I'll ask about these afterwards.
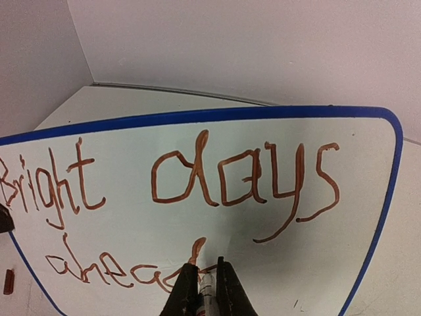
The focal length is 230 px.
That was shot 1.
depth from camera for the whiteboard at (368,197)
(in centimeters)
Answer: 10.8 centimetres
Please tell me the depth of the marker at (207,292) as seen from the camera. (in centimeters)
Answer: 7.9 centimetres
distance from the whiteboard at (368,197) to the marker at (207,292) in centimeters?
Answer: 10.3 centimetres
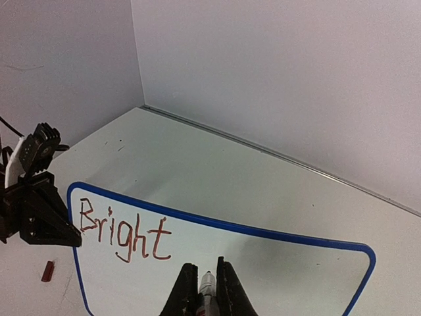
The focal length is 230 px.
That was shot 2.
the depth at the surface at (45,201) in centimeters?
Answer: 21.3 centimetres
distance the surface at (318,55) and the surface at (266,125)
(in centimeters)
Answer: 22.4 centimetres
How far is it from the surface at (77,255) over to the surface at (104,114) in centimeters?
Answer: 55.3 centimetres
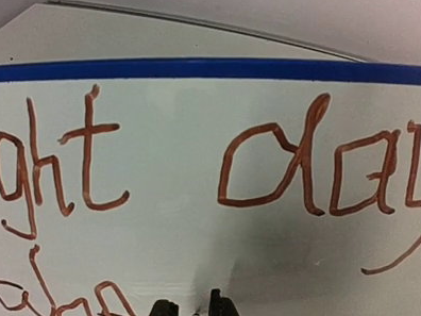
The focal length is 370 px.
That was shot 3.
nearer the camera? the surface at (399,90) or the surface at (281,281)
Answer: the surface at (399,90)
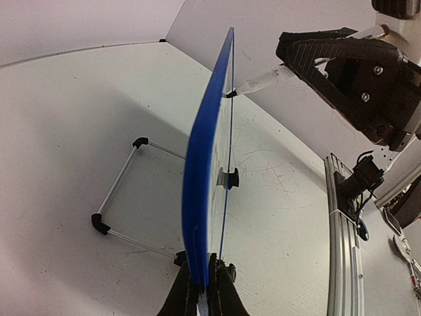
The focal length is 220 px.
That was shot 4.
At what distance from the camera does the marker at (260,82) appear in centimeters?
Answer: 13.2 centimetres
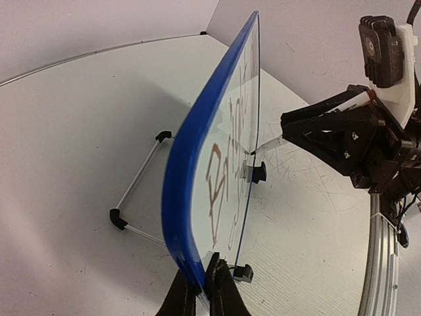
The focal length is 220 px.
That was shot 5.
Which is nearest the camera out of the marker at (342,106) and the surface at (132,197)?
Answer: the marker at (342,106)
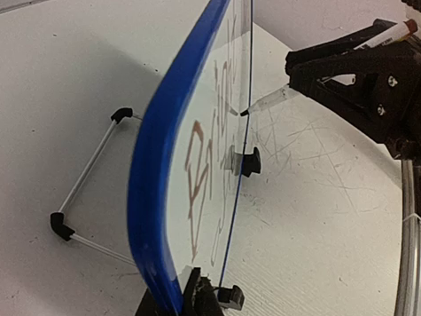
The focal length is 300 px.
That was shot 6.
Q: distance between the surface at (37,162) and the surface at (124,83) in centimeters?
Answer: 15.9 centimetres
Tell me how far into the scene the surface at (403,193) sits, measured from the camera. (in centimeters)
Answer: 51.4 centimetres
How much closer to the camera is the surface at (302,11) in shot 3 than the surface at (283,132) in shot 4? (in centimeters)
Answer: 21.9 centimetres
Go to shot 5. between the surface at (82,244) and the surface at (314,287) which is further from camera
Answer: the surface at (314,287)
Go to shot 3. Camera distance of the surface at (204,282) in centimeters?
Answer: 13.1 centimetres
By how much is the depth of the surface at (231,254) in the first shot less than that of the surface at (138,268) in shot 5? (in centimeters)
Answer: 7.8 centimetres
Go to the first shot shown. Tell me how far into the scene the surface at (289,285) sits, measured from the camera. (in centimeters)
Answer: 13.3 centimetres
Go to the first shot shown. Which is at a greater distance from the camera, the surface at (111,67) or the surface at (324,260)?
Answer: the surface at (111,67)
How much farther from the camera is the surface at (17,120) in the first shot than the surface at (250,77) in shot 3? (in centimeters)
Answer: 35.3 centimetres
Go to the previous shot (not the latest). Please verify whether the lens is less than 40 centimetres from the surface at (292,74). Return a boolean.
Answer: false
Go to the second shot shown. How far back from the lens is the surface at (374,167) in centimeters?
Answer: 42.4 centimetres
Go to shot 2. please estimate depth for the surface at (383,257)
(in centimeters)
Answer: 31.1 centimetres
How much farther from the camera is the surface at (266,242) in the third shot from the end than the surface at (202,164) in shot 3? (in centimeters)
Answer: 21.3 centimetres
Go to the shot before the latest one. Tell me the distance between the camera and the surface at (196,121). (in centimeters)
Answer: 6.0 centimetres
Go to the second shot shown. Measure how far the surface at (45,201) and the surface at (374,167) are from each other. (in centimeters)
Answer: 61.2 centimetres
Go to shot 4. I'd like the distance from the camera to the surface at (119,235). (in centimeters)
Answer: 22.3 centimetres
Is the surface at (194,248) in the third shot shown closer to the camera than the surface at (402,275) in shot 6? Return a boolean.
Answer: true
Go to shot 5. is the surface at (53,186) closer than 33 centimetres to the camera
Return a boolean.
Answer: true
